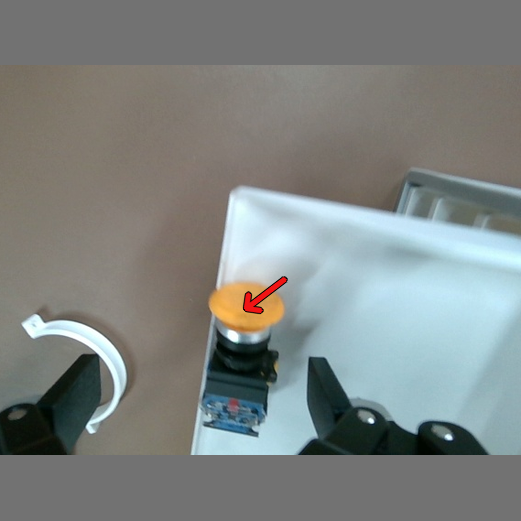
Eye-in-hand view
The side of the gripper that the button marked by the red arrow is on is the right.
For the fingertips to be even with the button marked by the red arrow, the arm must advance 2 cm.
